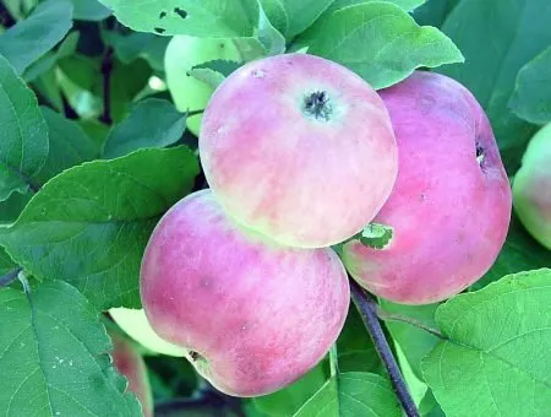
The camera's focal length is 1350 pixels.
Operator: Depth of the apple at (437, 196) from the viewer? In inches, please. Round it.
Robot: 16 in
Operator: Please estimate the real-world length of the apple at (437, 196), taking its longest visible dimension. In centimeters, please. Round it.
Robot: 7 cm
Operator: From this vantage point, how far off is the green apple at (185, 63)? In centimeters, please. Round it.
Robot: 51 cm
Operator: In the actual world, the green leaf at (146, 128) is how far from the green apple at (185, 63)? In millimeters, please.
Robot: 42 mm
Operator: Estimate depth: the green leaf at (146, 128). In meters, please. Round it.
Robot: 0.48 m
